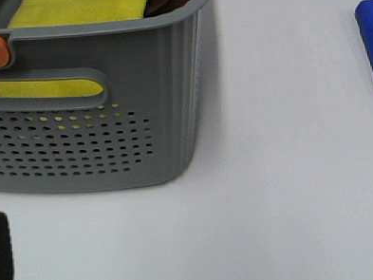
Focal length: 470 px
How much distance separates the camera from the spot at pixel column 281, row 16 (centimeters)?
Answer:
55.0 centimeters
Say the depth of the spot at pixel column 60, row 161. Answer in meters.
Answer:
0.361 meters
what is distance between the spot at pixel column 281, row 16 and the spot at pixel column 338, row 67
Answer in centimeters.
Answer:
10.0 centimeters
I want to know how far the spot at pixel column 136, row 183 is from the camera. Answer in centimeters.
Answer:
39.7 centimeters
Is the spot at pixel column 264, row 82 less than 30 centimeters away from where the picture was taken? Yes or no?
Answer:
no
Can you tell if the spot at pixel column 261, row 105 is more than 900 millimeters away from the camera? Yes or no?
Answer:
no
